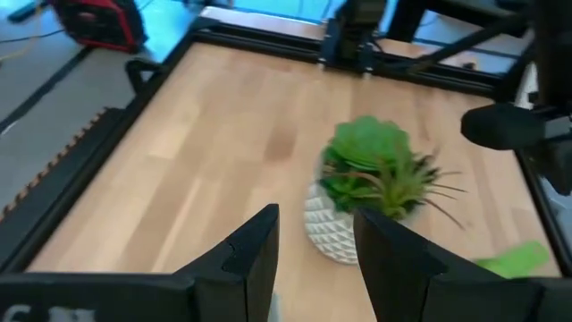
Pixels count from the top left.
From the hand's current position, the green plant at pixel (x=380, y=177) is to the right.
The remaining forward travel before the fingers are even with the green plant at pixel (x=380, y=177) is 18.1 centimeters.
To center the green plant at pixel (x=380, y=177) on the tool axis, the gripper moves 8.4 centimeters right and 6.0 centimeters down.
